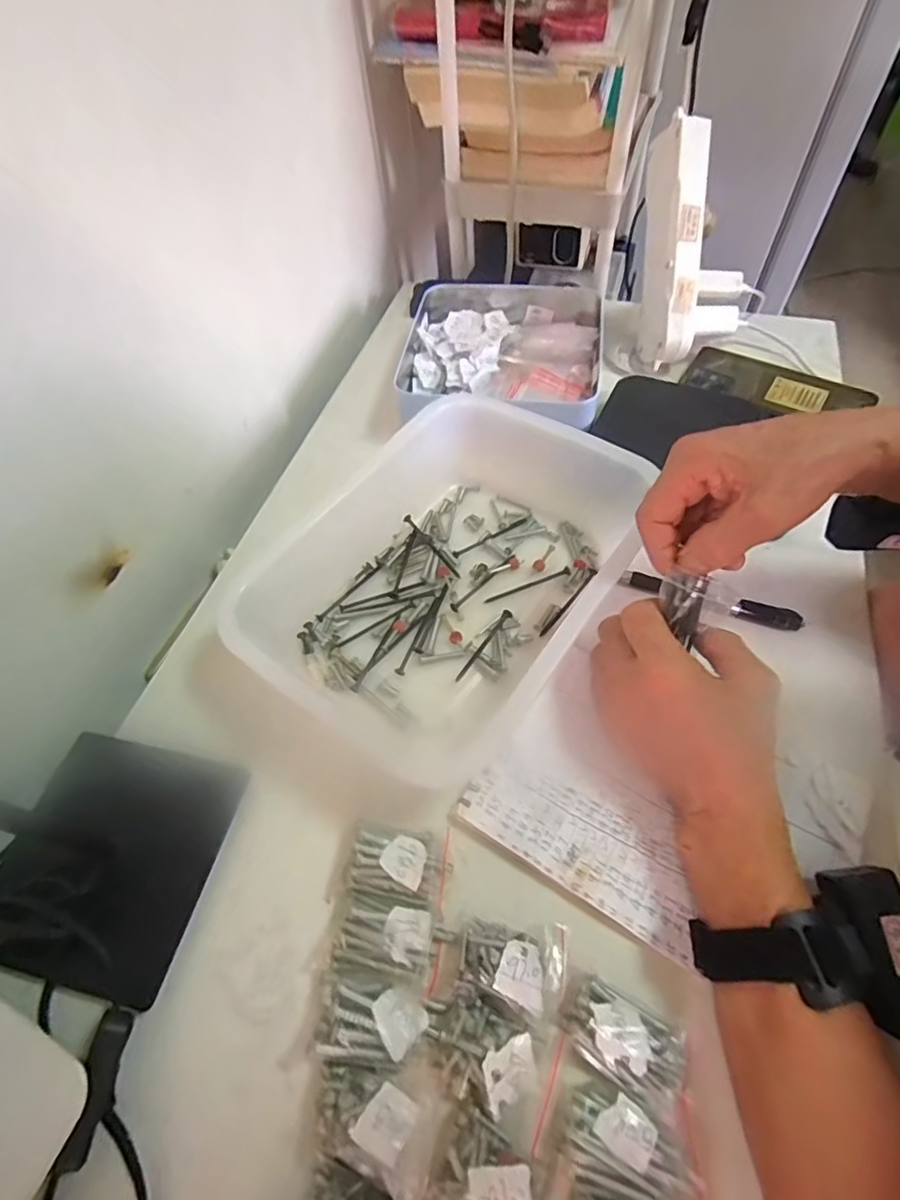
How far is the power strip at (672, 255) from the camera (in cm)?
53.5
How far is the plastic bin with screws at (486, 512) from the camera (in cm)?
41.8
